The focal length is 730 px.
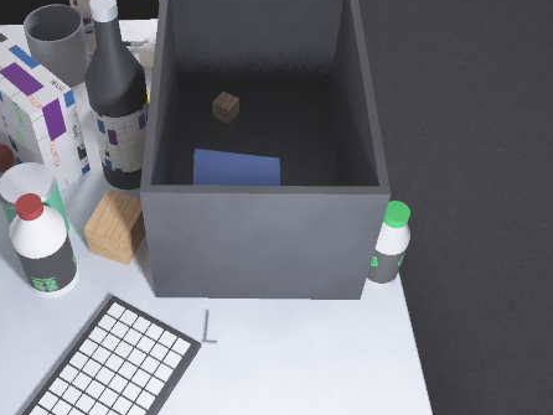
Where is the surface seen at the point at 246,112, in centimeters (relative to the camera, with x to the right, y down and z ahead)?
(-4.7, -14.8, 112.1)

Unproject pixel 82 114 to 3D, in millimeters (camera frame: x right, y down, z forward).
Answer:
(-301, -145, 1104)

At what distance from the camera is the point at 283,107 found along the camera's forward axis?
44.55 inches

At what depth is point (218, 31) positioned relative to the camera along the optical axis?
3.432ft

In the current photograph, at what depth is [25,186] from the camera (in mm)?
879

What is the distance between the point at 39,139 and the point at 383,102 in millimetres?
1642

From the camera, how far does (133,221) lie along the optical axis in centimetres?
92.3

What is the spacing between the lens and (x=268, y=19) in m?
1.03

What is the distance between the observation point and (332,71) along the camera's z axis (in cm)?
111.1

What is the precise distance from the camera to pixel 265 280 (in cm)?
89.6

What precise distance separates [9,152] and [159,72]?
0.30 meters

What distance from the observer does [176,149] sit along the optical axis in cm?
106.9

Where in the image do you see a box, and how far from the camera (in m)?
(16,98), 0.894 m

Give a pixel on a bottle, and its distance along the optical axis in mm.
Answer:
(117, 98), 876 mm
